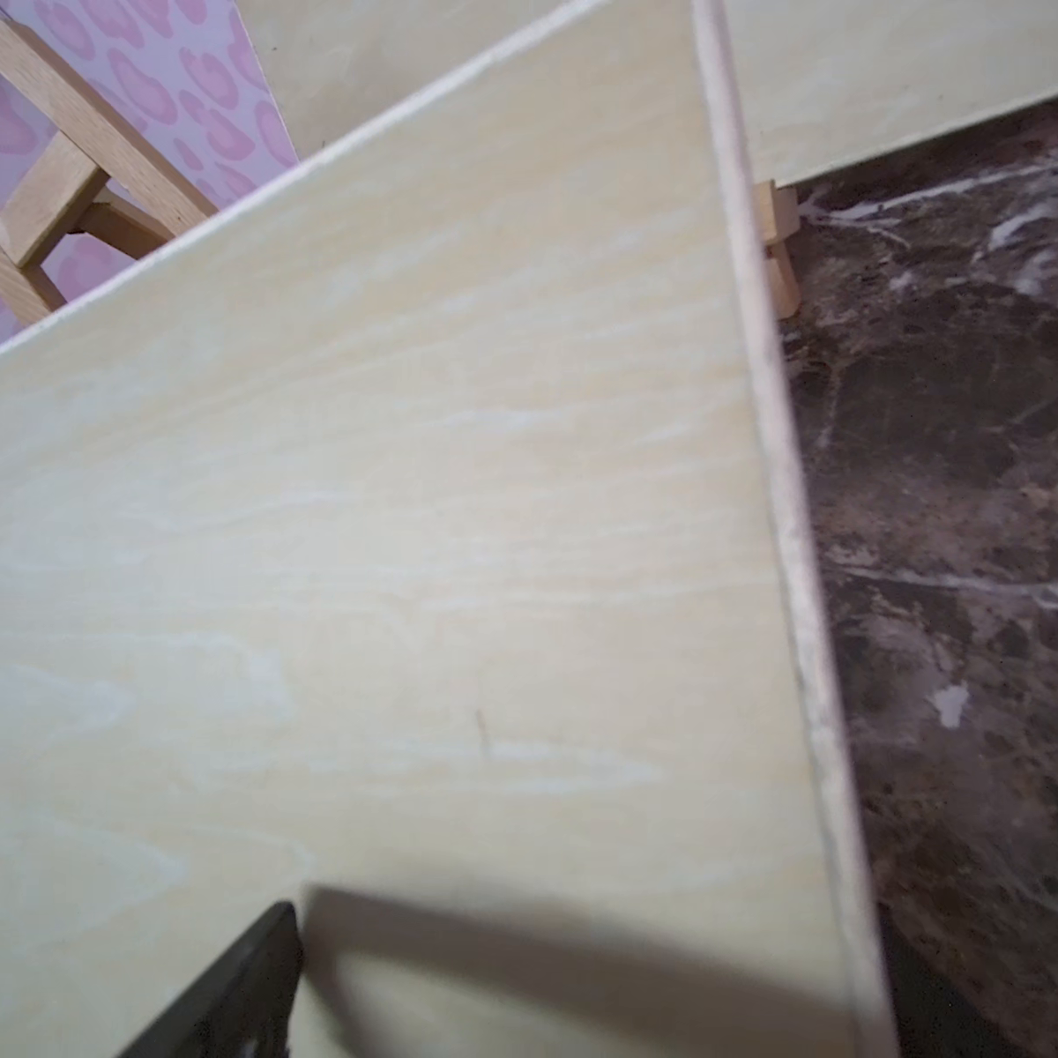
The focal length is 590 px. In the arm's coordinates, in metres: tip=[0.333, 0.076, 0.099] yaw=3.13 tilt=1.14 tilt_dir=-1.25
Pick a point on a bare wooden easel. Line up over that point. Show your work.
Bare wooden easel: pixel (7, 236)
Going straight down, the gripper lands at: (586, 873)
Error right in the image ~ -0.236 m
Error up in the image ~ 0.236 m
Image right, in the arm's axes = (cos(yaw), sin(yaw)) = (cos(3.13), sin(3.13)) = (-1.000, 0.012)
Image up, in the arm's axes = (-sin(yaw), cos(yaw)) = (-0.012, -1.000)
Move = error right * image right + error up * image up = -0.236 * (-1.000, 0.012) + 0.236 * (-0.012, -1.000) = (0.233, -0.239) m
New position = tip + move = (0.333, 0.076) + (0.233, -0.239) = (0.566, -0.163) m
Distance to move = sqrt(0.233**2 + (-0.239)**2) = 0.334 m
Lined up before the move (within 0.02 m)? 0.334 >= 0.02, so no
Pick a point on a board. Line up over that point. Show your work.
Board: pixel (312, 589)
Going straight down, the gripper lands at: (586, 873)
Error right in the image ~ -0.012 m
Error up in the image ~ 0.030 m
Image right, in the arm's axes = (cos(yaw), sin(yaw)) = (cos(3.13), sin(3.13)) = (-1.000, 0.012)
Image up, in the arm's axes = (-sin(yaw), cos(yaw)) = (-0.012, -1.000)
Move = error right * image right + error up * image up = -0.012 * (-1.000, 0.012) + 0.030 * (-0.012, -1.000) = (0.012, -0.030) m
New position = tip + move = (0.333, 0.076) + (0.012, -0.030) = (0.345, 0.046) m
Distance to move = sqrt(0.012**2 + (-0.030)**2) = 0.032 m
Lined up before the move (within 0.02 m)? 0.032 >= 0.02, so no
